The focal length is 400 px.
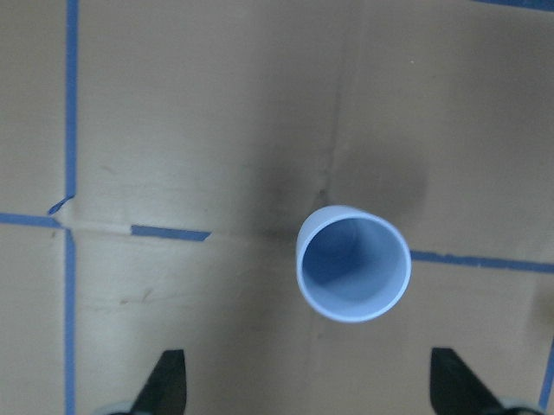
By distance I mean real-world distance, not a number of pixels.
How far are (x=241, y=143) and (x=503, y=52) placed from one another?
255 millimetres

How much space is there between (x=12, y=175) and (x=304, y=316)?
31.2 centimetres

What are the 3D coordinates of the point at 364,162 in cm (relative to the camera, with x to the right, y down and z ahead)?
(8.0, -4.3, 38.1)

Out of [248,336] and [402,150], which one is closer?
[402,150]

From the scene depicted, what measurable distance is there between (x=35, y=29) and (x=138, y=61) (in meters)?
0.094

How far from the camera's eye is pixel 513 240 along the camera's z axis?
1.304 feet

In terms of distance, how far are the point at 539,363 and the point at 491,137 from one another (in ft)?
0.811

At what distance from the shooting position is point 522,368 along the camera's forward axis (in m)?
0.422

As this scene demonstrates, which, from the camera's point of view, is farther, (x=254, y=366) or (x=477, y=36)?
(x=254, y=366)

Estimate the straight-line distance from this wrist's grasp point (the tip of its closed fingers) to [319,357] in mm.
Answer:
273

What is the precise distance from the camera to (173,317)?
403 millimetres

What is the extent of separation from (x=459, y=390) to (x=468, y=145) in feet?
1.012

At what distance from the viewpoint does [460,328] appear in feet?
1.351

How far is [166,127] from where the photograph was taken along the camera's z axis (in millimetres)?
371

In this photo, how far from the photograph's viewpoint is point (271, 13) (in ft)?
1.170

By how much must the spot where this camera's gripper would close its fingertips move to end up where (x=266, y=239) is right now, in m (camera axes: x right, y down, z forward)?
(-0.026, -0.026, 0.231)

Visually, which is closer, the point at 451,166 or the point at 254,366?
the point at 451,166

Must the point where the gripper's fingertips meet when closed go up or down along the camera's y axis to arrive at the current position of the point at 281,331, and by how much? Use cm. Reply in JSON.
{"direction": "down", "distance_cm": 6.9}

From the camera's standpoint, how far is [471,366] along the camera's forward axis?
42.0 centimetres

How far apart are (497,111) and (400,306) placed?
21.1 cm

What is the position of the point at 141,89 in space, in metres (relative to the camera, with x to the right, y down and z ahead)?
(-0.127, -0.107, 0.365)

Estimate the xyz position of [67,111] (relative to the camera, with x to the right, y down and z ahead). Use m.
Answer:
(-0.195, -0.088, 0.367)

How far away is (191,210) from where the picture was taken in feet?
1.264

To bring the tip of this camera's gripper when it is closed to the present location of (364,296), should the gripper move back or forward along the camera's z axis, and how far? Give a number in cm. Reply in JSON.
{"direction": "forward", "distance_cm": 15.2}

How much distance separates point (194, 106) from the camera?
0.369 metres
